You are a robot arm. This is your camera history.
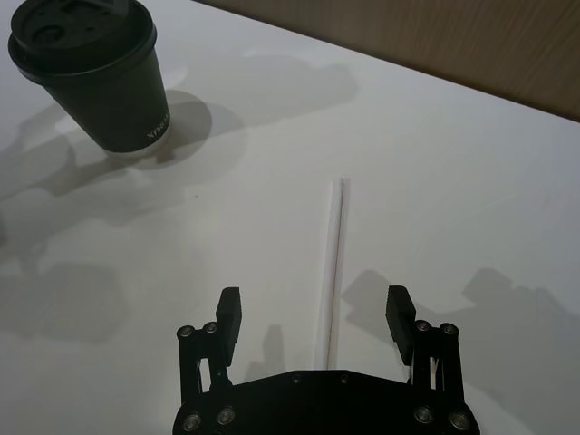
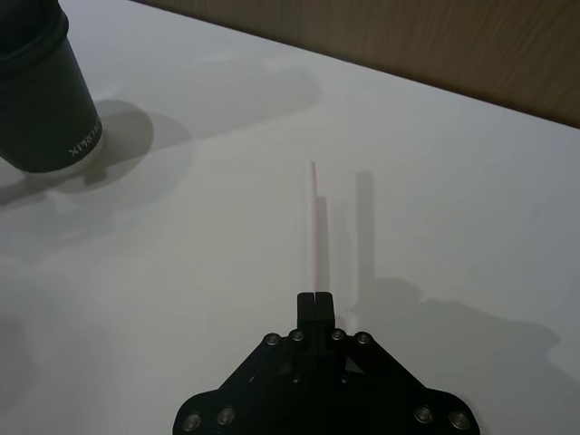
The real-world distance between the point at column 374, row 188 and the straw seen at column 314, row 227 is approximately 5.6 centimetres.
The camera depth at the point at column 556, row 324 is 20.3 centimetres.
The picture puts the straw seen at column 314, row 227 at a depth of 23.0 centimetres.
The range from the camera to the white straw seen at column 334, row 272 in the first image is 24.8 centimetres.
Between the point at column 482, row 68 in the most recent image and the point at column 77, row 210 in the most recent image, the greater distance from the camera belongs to the point at column 482, row 68 in the most recent image.
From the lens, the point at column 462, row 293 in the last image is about 21.2 centimetres away.
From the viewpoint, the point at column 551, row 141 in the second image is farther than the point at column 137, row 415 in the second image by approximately 10.4 centimetres.
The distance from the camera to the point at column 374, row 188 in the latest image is 25.2 centimetres.
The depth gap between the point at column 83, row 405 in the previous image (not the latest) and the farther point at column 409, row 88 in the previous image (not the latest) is 13.1 centimetres.
